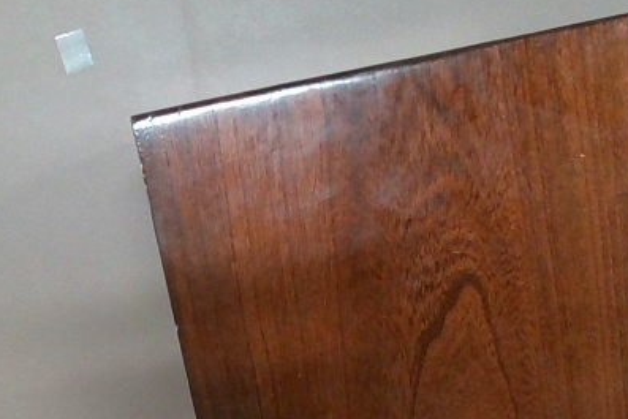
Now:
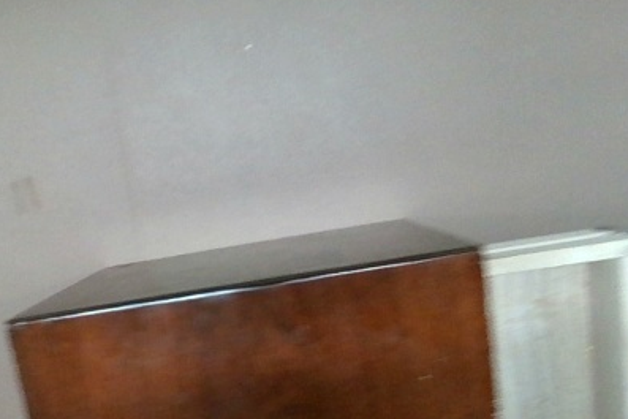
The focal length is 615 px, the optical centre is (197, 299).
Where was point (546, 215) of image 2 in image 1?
hidden
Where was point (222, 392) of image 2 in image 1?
[370, 183]
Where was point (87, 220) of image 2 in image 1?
[144, 76]
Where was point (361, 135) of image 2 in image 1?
out of view
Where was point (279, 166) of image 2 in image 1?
[349, 11]
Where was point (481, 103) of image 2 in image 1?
out of view
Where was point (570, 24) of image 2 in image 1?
out of view
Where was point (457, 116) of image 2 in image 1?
out of view
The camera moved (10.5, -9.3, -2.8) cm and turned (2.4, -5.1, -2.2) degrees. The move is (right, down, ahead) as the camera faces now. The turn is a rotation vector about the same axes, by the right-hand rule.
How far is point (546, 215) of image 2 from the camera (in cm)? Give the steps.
Match in image 1: hidden, so can't triangulate
Depth ≈ 49.3 cm
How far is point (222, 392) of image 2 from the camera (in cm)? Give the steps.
Match in image 1: (370, 183)
Lens distortion: small
Without the rotation = (370, 183) rotated by (-2.4, 5.1, 2.2) degrees = (433, 214)
Disparity in x = 433 - 222 = 211 px
Pixels from centre = 433 - 197 = 236 px
Depth = (focal length * move right - pixels from centre * move ahead) / disparity = (615 * 10.5 - 236 * (-2.8)) / 211 = (6457.5 - (-660.8)) / 211 = 7118.3 / 211 = 33.7 cm
